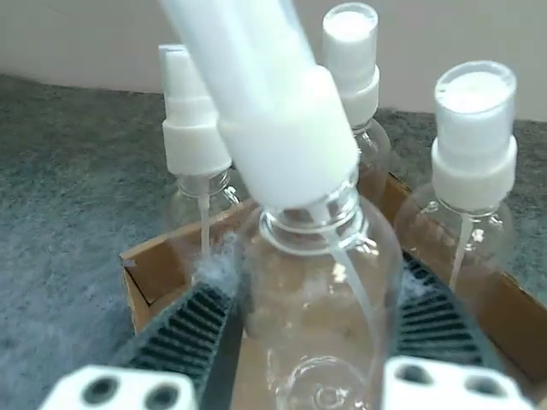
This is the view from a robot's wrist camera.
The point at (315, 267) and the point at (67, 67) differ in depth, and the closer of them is the point at (315, 267).
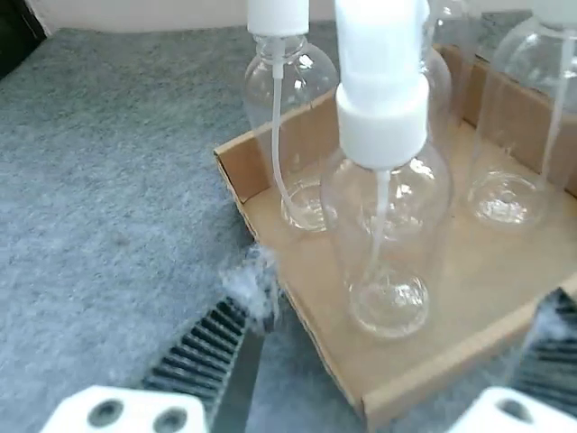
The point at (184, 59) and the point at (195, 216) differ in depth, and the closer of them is the point at (195, 216).
